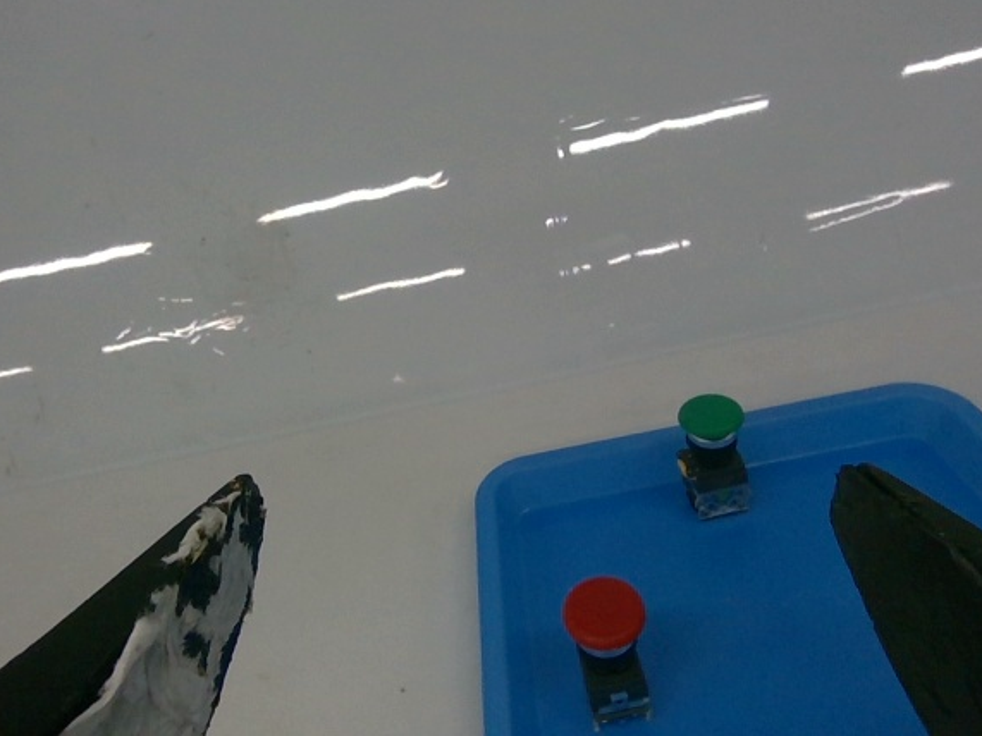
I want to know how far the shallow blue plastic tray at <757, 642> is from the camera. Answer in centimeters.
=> Approximately 36.4 cm.
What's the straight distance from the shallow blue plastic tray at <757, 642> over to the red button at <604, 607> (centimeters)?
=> Best guess: 10.7 cm.
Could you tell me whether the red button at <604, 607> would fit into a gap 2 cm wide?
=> No.
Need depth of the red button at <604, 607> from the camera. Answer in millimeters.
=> The depth is 319 mm.
